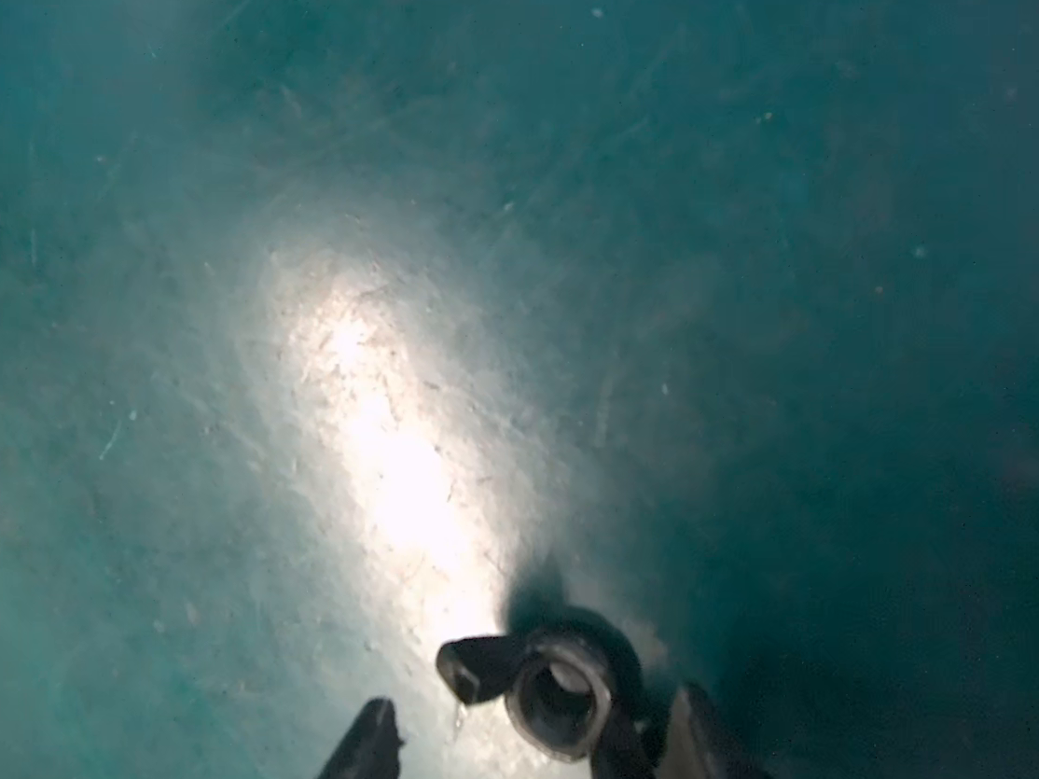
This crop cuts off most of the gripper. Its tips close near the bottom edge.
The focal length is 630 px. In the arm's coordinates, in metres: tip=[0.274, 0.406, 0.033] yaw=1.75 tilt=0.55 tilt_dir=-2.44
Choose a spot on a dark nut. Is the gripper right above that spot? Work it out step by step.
Dark nut: at (558, 692)
Spot straight below the gripper: (558, 717)
Error right in the picture ≈ -0.001 m
Error up in the picture ≈ 0.003 m
Picture right, in the arm's axes = (cos(yaw), sin(yaw)) = (cos(1.75), sin(1.75)) = (-0.178, 0.984)
Picture up, in the arm's axes = (-sin(yaw), cos(yaw)) = (-0.984, -0.178)
Move = error right × picture right + error up × picture up = -0.001 × (-0.178, 0.984) + 0.003 × (-0.984, -0.178) = (-0.003, -0.002) m
Target = tip + move = (0.274, 0.406) + (-0.003, -0.002) = (0.271, 0.404) m
Length of the move = √((-0.003)² + (-0.002)²) = 0.004 m
Lined up (within 0.02 m)? 0.004 < 0.02, so yes
